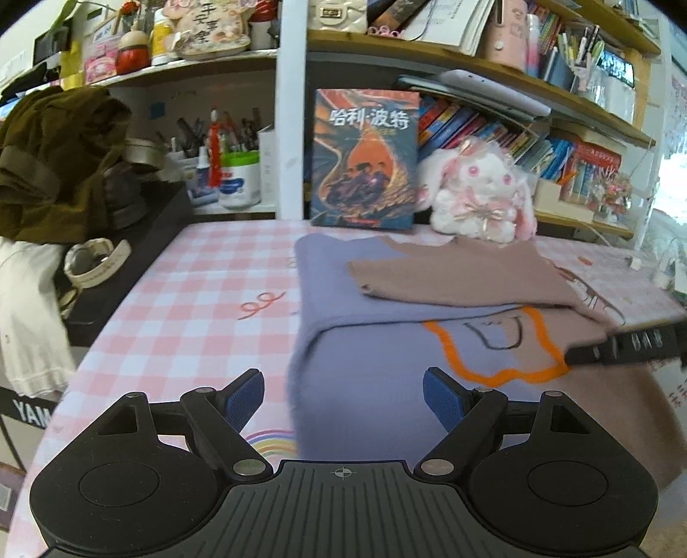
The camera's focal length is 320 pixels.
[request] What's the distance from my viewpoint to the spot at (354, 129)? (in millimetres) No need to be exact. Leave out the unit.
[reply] 459
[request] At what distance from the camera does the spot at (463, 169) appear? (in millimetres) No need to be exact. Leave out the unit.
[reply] 471
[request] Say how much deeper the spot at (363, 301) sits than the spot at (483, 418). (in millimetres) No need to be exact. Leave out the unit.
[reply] 236
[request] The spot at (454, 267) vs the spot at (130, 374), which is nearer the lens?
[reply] spot at (130, 374)
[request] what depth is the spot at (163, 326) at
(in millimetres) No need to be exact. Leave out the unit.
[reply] 287
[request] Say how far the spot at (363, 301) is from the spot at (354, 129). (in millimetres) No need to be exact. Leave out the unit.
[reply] 305
